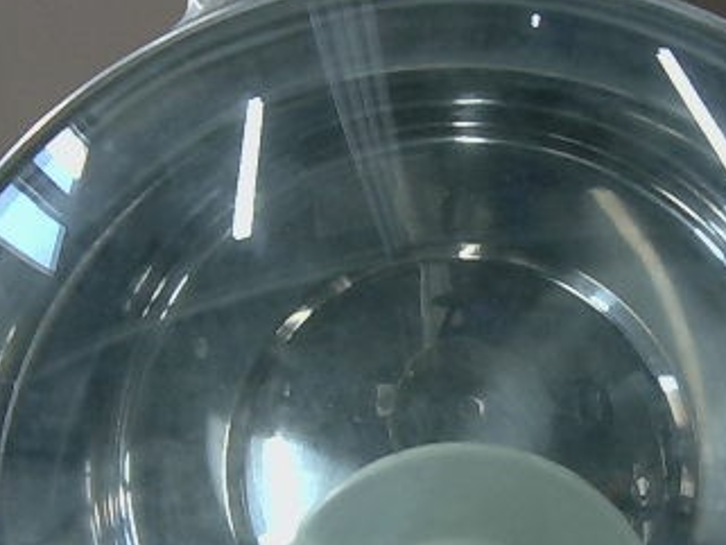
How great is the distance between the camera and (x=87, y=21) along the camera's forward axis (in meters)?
0.349

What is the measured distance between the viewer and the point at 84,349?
234mm

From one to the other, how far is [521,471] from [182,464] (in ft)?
0.372

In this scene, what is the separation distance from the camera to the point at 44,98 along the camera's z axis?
0.351 metres

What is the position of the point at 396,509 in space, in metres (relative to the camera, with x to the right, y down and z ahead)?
(0.005, 0.037, 0.163)

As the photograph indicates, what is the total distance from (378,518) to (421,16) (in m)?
0.098

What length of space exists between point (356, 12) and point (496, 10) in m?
0.027

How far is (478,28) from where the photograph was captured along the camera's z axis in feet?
0.675

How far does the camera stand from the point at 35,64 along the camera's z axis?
352 millimetres

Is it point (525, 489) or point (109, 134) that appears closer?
point (525, 489)

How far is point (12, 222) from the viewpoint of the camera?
8.46 inches

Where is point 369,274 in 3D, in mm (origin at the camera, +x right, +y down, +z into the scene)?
(2, 1, 252)

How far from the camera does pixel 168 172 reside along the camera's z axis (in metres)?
0.222

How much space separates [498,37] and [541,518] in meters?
0.097

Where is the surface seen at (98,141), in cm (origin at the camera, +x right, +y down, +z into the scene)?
(-5.1, -2.6, 21.3)

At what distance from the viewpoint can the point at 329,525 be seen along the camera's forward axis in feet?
0.557

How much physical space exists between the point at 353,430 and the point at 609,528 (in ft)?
0.340

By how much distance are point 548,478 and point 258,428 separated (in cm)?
11.0

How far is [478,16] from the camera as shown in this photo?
0.670 ft
